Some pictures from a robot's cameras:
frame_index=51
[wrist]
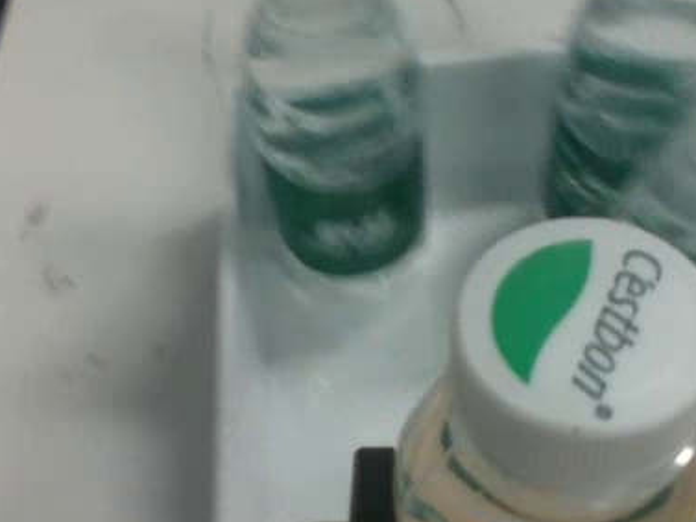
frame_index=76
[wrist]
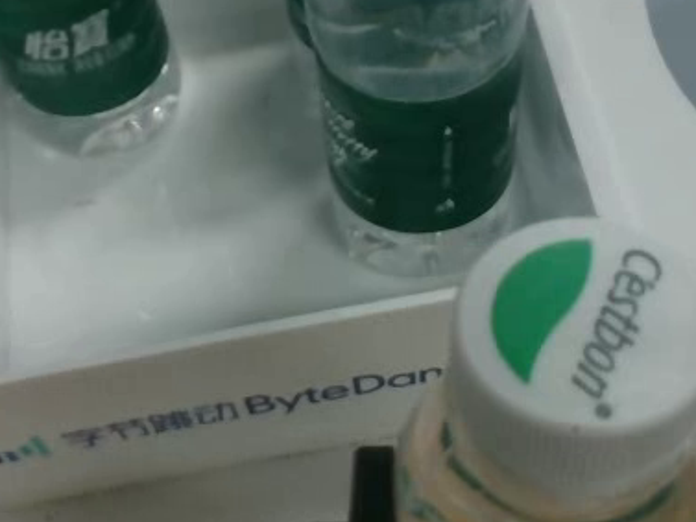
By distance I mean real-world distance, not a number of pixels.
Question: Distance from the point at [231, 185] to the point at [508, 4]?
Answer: Around 0.151 metres

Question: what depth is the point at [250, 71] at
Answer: Around 0.440 metres

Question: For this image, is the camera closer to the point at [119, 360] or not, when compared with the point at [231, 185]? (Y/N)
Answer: Y

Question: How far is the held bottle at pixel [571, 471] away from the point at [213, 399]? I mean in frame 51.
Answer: Around 0.328 metres

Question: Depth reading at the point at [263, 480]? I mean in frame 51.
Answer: Around 0.418 metres

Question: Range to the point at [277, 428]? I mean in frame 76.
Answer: Around 0.333 metres

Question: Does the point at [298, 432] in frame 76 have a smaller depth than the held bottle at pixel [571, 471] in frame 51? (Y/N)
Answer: N

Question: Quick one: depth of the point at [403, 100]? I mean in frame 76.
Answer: Around 0.301 metres

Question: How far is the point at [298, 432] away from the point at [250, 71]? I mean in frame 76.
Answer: Around 0.165 metres

